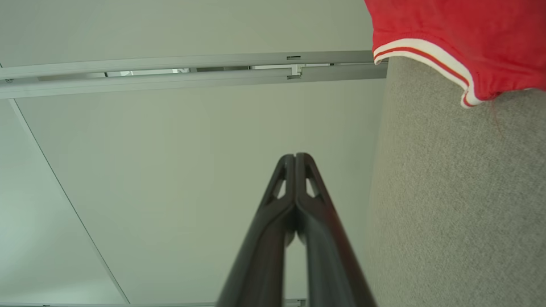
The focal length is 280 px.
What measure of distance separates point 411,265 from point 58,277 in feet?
3.46

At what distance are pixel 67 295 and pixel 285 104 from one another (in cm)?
96.8

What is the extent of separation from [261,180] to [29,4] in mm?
591

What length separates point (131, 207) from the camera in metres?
0.75

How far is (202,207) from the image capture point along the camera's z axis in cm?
75.4

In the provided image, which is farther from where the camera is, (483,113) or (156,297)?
(156,297)

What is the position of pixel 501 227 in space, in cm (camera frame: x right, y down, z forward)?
(13.1, 4.3, 15.3)

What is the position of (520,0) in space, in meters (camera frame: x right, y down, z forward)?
(0.109, -0.067, 0.110)

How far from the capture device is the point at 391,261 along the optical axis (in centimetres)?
32.8

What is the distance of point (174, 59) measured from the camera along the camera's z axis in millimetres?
556

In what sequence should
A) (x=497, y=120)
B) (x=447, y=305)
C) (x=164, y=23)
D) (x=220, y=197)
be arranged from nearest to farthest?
(x=497, y=120) < (x=447, y=305) < (x=164, y=23) < (x=220, y=197)

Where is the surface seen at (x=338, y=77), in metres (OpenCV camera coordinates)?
(0.141, -0.162, 0.579)

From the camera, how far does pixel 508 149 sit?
0.14 m

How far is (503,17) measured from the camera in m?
0.12

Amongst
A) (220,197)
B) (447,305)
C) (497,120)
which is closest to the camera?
(497,120)

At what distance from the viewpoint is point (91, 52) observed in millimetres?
556

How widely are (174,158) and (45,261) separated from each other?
1.897 ft

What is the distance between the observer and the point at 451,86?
18.7 centimetres

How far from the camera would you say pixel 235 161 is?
684mm

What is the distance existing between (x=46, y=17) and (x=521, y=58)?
714mm

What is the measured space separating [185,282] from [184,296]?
2.75 inches

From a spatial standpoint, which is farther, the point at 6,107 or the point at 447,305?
the point at 6,107

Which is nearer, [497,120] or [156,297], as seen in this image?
[497,120]
